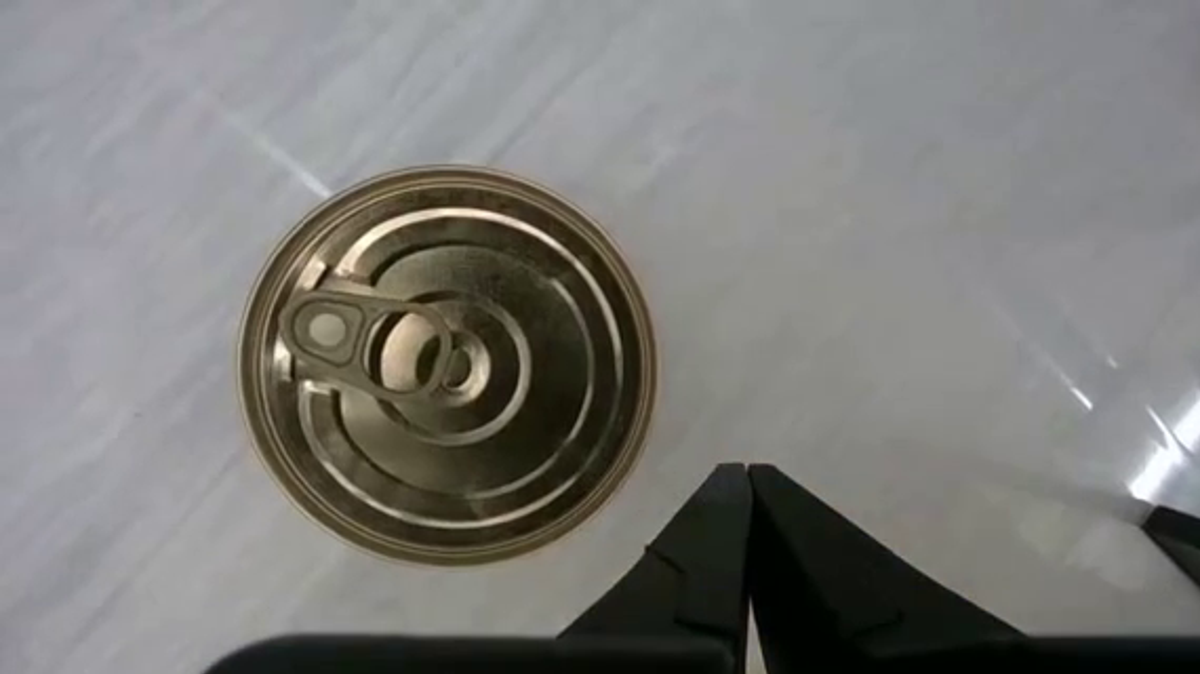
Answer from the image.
[request] Determine whether the gold-lidded tin near 447,344 is narrower than 4 cm.
[reply] No.
[request] I'd like the distance from the camera to the gold-lidded tin near 447,344. Answer in centimetres. Just the number.
[reply] 14.6
